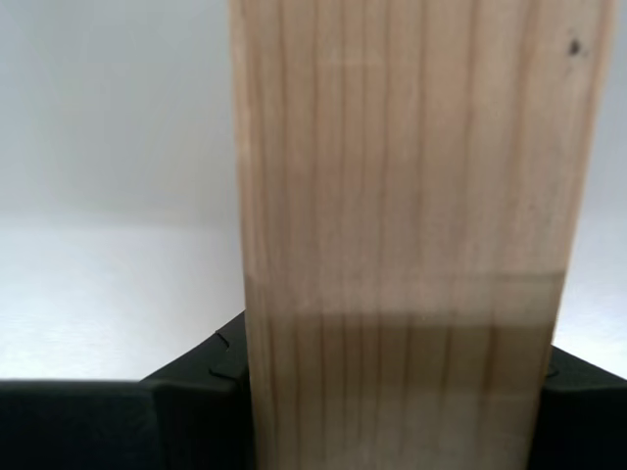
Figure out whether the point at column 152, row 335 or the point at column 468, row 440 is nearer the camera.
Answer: The point at column 468, row 440
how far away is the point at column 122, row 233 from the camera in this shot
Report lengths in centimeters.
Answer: 13.7 cm
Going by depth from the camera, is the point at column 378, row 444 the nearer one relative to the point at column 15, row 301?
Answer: Yes
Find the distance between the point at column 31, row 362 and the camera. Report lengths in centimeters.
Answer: 15.0 cm
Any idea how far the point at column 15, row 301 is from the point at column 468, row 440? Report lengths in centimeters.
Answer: 16.3 cm
